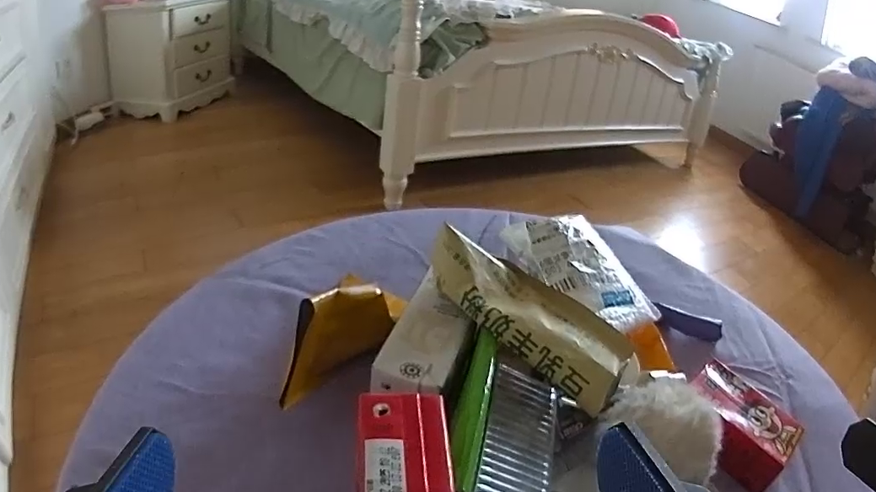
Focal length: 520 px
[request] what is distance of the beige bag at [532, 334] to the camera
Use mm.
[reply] Around 261 mm.
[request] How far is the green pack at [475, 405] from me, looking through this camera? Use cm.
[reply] The depth is 24.4 cm.
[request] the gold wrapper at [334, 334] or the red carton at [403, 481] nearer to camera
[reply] The red carton, by the look of it.
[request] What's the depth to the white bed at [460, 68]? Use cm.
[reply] Maybe 146.4 cm.
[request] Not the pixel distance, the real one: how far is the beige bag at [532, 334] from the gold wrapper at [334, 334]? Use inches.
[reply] Looks like 4.3 in.
